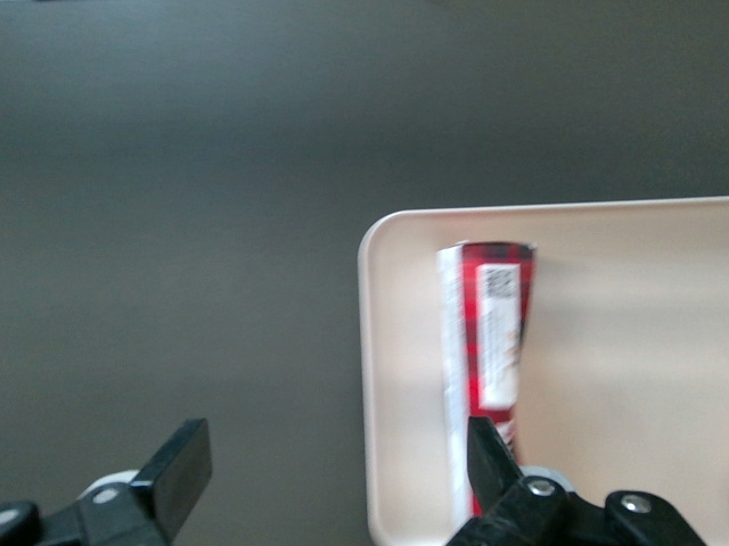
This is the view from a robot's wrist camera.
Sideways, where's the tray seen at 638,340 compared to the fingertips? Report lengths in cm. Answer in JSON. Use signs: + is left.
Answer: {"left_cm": -21.1}
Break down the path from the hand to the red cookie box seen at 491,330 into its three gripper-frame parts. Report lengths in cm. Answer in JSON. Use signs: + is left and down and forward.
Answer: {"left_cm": -7.7, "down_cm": -1.4, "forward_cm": 6.9}
